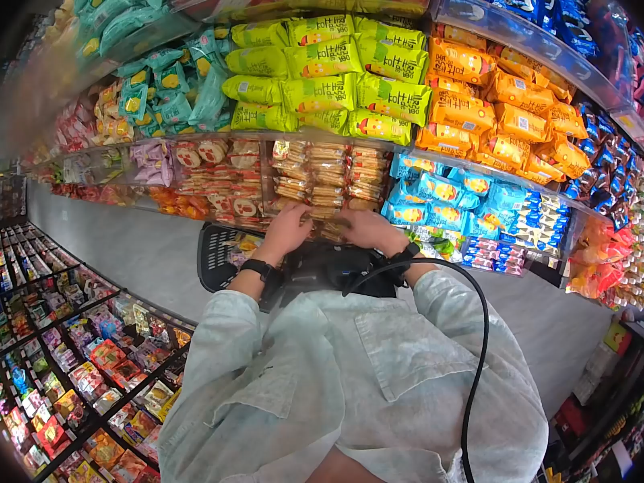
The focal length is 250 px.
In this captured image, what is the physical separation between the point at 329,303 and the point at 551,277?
71.7cm

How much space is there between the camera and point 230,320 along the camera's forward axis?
0.36 metres

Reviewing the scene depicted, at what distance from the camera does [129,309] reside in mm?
1675

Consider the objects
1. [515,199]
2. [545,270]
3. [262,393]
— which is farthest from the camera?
[545,270]

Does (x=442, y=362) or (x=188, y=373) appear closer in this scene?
(x=442, y=362)

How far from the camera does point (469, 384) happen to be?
0.20 m

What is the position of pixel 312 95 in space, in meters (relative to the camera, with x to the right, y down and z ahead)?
(-0.013, -0.196, 0.292)

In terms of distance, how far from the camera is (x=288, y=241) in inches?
19.51

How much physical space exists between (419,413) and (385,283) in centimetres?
30.0

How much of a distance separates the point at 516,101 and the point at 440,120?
126 mm

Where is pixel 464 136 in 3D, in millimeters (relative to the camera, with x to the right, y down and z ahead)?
(203, -151, 288)

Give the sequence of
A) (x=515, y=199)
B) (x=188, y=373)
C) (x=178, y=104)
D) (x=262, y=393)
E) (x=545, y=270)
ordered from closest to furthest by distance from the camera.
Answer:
(x=262, y=393) < (x=188, y=373) < (x=178, y=104) < (x=515, y=199) < (x=545, y=270)

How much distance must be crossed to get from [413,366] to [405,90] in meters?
0.33

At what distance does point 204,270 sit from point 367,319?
1.11 metres

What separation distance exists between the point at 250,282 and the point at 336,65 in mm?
375

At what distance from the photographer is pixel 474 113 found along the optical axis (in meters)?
0.24

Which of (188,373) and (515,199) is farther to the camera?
(515,199)

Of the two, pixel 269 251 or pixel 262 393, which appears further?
pixel 269 251

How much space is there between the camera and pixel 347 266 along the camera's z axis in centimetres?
46.8

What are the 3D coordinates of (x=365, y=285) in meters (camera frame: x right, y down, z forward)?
(0.079, 0.080, 0.442)

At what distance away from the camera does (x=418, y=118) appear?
0.919 ft

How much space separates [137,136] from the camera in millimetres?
429

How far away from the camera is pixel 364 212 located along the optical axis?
513 millimetres
